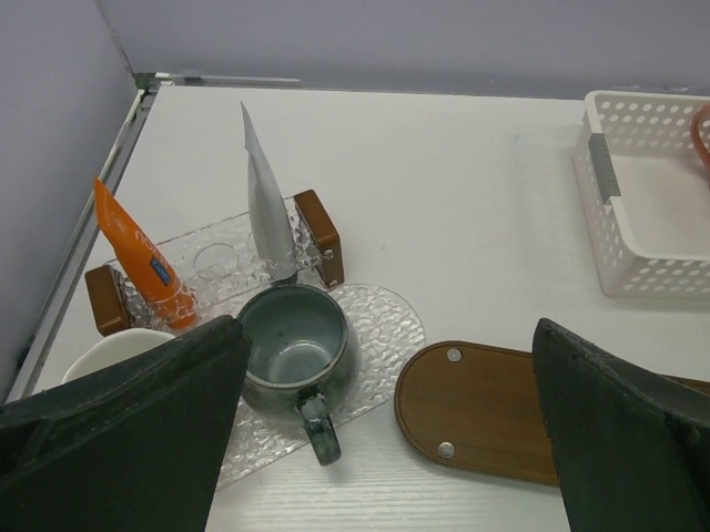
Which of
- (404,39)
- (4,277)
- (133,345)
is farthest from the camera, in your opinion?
(404,39)

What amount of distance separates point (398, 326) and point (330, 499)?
0.152m

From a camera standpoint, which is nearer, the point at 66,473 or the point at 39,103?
the point at 66,473

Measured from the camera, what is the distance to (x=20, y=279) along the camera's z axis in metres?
0.481

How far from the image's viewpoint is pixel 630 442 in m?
0.078

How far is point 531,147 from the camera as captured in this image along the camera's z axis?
0.549 m

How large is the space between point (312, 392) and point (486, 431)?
13.8 centimetres

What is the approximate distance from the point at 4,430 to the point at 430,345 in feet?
1.239

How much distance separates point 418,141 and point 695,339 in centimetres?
35.3

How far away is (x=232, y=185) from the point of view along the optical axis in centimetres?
53.5

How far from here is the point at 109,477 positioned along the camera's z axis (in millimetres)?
86

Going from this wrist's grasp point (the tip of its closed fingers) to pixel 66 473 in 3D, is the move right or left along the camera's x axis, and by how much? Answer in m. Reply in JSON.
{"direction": "left", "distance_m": 0.053}

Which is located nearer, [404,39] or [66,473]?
[66,473]

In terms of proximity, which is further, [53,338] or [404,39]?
[404,39]

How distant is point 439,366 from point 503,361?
5.3 centimetres

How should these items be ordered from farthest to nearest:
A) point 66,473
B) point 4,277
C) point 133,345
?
1. point 4,277
2. point 133,345
3. point 66,473

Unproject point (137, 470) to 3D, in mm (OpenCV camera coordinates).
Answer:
(-41, 38, 93)

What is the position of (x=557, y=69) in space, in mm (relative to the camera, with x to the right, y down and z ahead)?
(257, -251, 588)

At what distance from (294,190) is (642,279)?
13.97 inches

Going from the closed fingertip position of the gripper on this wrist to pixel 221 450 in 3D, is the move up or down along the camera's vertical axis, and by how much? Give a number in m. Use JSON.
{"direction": "down", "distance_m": 0.031}

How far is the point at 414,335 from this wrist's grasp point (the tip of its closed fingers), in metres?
0.285

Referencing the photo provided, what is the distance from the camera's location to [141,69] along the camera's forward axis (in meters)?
0.653

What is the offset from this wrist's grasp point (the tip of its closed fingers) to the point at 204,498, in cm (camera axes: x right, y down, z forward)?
(-4.7, 3.9, -2.7)

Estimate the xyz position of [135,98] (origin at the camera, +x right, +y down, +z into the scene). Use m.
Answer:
(-0.286, -0.221, 0.662)

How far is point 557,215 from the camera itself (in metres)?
0.494

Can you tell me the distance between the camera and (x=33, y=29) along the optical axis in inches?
19.16

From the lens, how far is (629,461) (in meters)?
0.078
